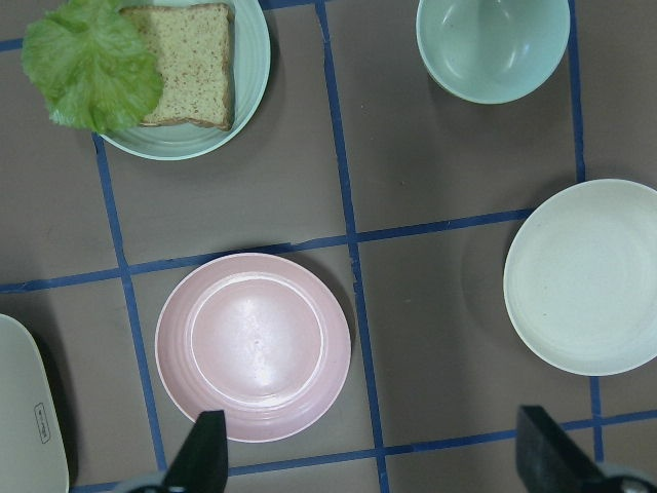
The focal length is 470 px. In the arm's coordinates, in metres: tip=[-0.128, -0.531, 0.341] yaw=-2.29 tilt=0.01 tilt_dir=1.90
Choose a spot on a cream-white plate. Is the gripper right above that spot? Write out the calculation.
Cream-white plate: at (580, 269)
Spot straight below the gripper: (344, 265)
Gap right in the picture: about 0.249 m
Gap up in the picture: about -0.007 m
Picture right, in the arm's axes = (cos(yaw), sin(yaw)) = (cos(-2.29), sin(-2.29)) = (-0.659, -0.752)
Picture up, in the arm's axes = (-sin(yaw), cos(yaw)) = (0.752, -0.659)
Move = gap right * picture right + gap up * picture up = 0.249 * (-0.659, -0.752) + (-0.007) * (0.752, -0.659) = (-0.169, -0.183) m
Goal = tip + move = (-0.128, -0.531) + (-0.169, -0.183) = (-0.297, -0.714) m
Distance to move = sqrt((-0.169)^2 + (-0.183)^2) = 0.249 m
Lined up (within 0.02 m)? 0.249 >= 0.02, so no
